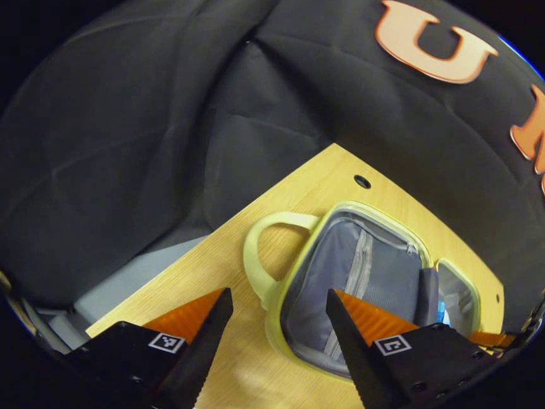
> camera to the suitcase @ (283,298) distance pls
a: 0.192 m
b: 0.135 m
a
> What distance is the spot at pixel (173,168) from the camera at?
a: 2.051 m
b: 1.008 m
c: 0.707 m
d: 1.438 m
c
> Measure how far the spot at pixel (178,338) and the suitcase @ (283,298) are from each other.
a: 0.103 m
b: 0.146 m
b
> In three-dimensional space, how far apart are the spot at pixel (356,119) and the spot at pixel (380,104)?
a: 0.070 m
b: 0.098 m
b
> I'd like the distance from the camera to the spot at pixel (380,104).
a: 0.449 m
b: 0.278 m
a
> What depth would a depth sensor at the camera report for the spot at pixel (346,73)?
a: 0.060 m
b: 0.117 m
c: 0.227 m
d: 0.440 m
d
> Please report the distance between the lens and the spot at pixel (290,56).
a: 0.484 m
b: 0.318 m
c: 0.208 m
a
> Please identify which of the spot at pixel (356,119) and the spot at pixel (178,338) is nearest the camera.
a: the spot at pixel (178,338)
b: the spot at pixel (356,119)
a
